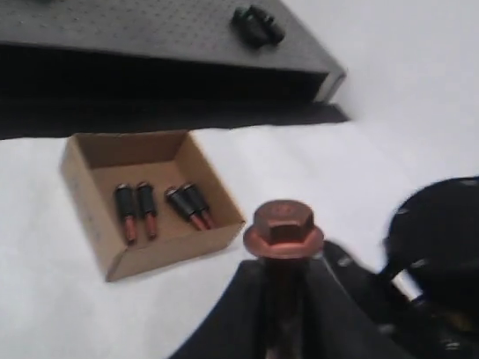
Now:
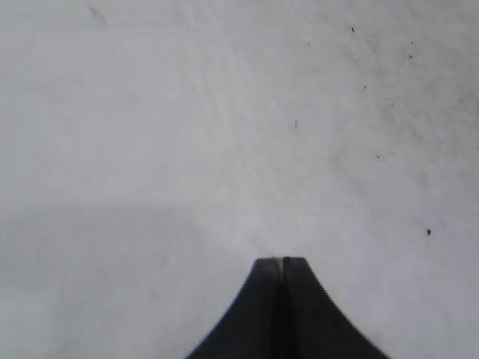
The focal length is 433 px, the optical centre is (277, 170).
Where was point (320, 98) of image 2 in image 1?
out of view
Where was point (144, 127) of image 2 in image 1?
out of view
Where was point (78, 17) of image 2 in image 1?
out of view
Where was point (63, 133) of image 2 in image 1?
out of view
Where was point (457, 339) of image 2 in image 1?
out of view
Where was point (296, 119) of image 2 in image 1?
out of view
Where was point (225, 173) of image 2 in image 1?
out of view
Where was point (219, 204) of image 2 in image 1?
out of view
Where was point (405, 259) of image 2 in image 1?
out of view
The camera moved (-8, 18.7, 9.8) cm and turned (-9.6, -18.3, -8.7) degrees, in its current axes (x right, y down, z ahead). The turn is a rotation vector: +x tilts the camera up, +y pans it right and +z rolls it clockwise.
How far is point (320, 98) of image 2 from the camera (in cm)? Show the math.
Match in image 1: out of view, so can't triangulate
Depth ~ 24.7 cm
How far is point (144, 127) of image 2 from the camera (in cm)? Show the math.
Match in image 1: out of view, so can't triangulate
Depth ~ 19.7 cm
